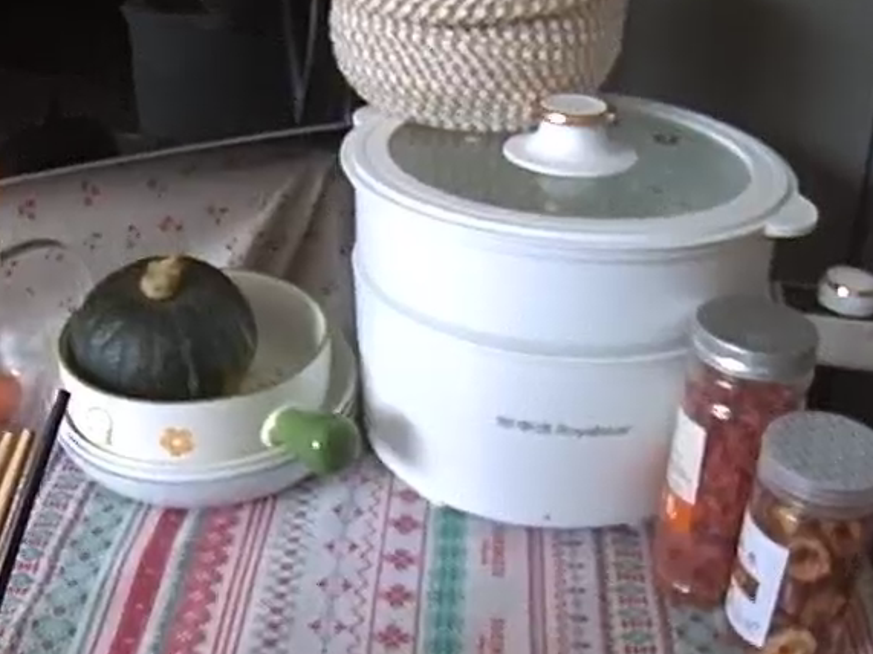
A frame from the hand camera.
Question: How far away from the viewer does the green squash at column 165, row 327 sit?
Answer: The depth is 56.5 centimeters.

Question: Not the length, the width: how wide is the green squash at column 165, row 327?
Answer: Around 10.6 centimeters across.

